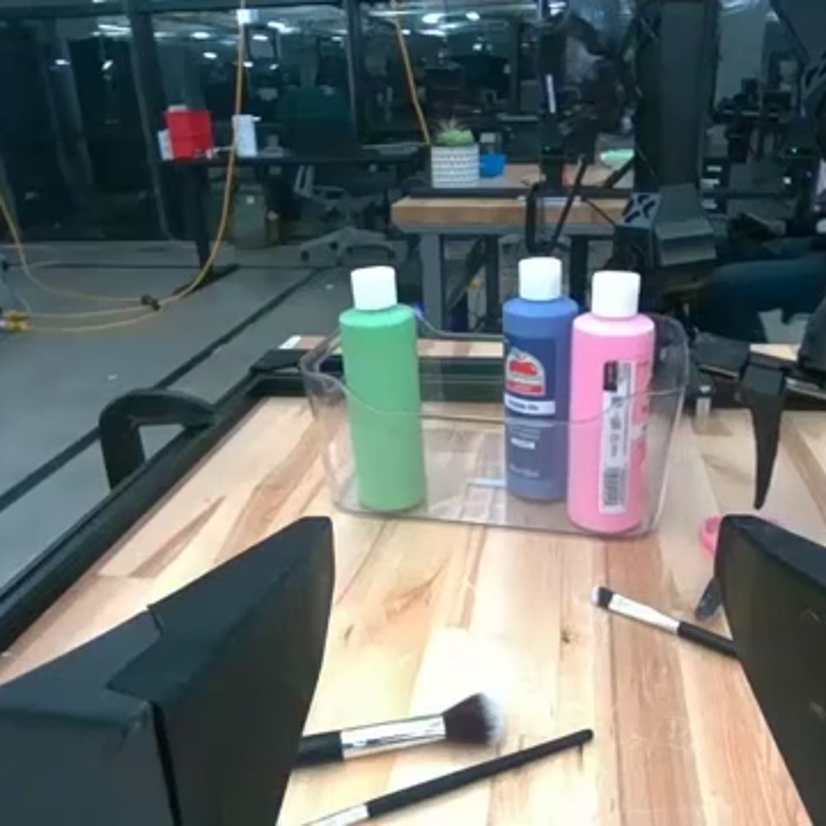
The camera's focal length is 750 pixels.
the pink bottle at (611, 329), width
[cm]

4.6 cm

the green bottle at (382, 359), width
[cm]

4.5 cm

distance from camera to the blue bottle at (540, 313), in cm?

45.2 cm

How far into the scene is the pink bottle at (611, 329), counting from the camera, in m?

0.432 m

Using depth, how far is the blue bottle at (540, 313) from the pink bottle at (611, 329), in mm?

46 mm

